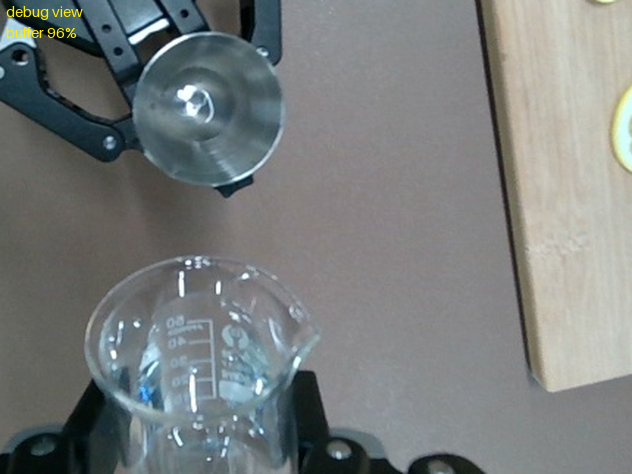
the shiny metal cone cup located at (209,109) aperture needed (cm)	4.3
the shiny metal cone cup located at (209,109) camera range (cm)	17.3
